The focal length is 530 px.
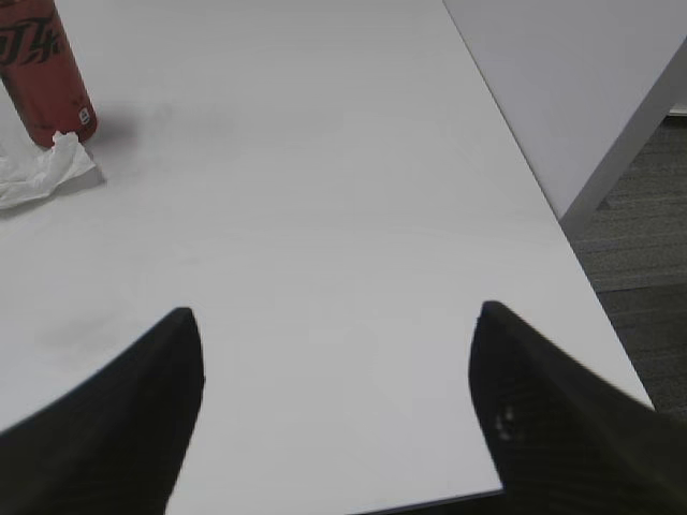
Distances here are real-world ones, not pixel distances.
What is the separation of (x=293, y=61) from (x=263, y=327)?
1.035ft

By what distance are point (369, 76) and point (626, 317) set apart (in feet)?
3.032

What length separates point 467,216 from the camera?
451mm

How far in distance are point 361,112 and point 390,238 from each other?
157 mm

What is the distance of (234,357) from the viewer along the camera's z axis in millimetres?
356

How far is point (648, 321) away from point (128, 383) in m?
1.306

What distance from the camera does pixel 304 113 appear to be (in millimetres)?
515

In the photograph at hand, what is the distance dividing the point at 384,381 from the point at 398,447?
1.69 inches

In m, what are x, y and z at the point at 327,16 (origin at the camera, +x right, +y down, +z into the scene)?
(-0.021, -0.260, 0.621)

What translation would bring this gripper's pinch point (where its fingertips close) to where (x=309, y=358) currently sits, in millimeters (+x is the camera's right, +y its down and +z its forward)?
(-24, 57, 239)

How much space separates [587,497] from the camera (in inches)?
2.81

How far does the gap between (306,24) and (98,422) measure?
0.597 m

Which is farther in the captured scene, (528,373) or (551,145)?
(551,145)

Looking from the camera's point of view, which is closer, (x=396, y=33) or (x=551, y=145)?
(x=551, y=145)

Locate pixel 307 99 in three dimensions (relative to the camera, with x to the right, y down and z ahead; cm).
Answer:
(-3.8, -13.9, 52.7)

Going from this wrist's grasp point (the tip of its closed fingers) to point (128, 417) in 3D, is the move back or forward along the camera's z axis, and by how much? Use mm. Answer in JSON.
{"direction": "back", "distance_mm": 38}

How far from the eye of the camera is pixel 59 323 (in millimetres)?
361

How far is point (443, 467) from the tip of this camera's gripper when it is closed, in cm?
24.2

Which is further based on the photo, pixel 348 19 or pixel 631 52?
pixel 348 19

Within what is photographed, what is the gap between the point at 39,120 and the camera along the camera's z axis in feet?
1.408

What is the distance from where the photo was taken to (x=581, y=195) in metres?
0.432

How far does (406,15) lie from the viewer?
636mm

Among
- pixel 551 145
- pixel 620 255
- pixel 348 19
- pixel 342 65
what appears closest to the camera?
pixel 551 145

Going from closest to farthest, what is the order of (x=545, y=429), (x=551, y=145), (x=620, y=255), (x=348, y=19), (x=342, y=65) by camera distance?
(x=545, y=429)
(x=551, y=145)
(x=342, y=65)
(x=348, y=19)
(x=620, y=255)

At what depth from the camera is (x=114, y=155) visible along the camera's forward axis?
0.459m

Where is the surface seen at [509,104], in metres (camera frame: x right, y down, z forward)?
(0.163, -0.133, 0.528)

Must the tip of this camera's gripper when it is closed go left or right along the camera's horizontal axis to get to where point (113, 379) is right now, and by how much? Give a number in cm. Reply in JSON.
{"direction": "left", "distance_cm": 3.7}
